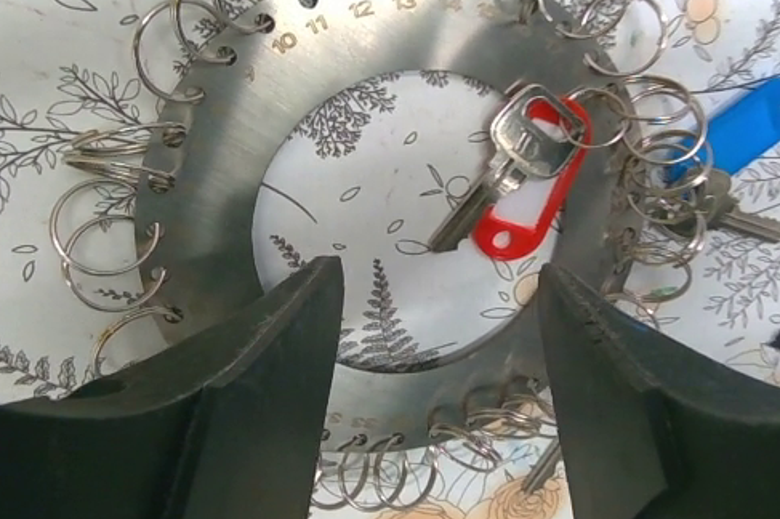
To move the blue-tagged key @ (747, 128) onto the spot of the red-tagged key @ (505, 241) by the shortest path, which way does it go in the image, right or left?
left
A mislabeled point sits on the red-tagged key @ (505, 241) although it was supposed to mark the blue-tagged key @ (747, 128). Is the mistake an offset to the left or right?
left
If you scatter-plot the objects' pixel coordinates on matplotlib's default y-up axes without inverting them, which of the blue-tagged key @ (747, 128) or the red-tagged key @ (505, 241) is plotted higher?
the red-tagged key
